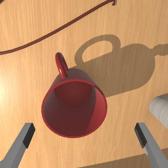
**Question:** distance camera the mug near 73,103
(in cm)
**Answer:** Approximately 25.4cm.

**Question:** Give an estimate of the distance between the point at 63,118 and the mug near 73,103. (in cm)
**Answer:** That's roughly 6.0cm.

**Question:** which is deeper the point at 63,118 or the point at 87,87
**Answer:** The point at 87,87.

**Question:** Give me the depth of the point at 13,64. (in cm)
**Answer:** 21.9cm, roughly.

